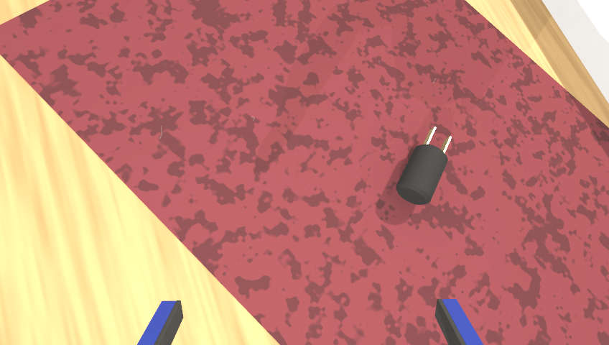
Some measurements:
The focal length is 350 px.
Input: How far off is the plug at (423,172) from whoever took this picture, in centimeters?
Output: 22.2 centimeters
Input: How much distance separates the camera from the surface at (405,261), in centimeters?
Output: 22.4 centimeters
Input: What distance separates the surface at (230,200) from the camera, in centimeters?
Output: 21.2 centimeters
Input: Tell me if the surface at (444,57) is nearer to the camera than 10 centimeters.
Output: No
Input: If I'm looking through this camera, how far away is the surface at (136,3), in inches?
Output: 9.5 inches
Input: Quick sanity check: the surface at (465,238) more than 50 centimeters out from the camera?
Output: No
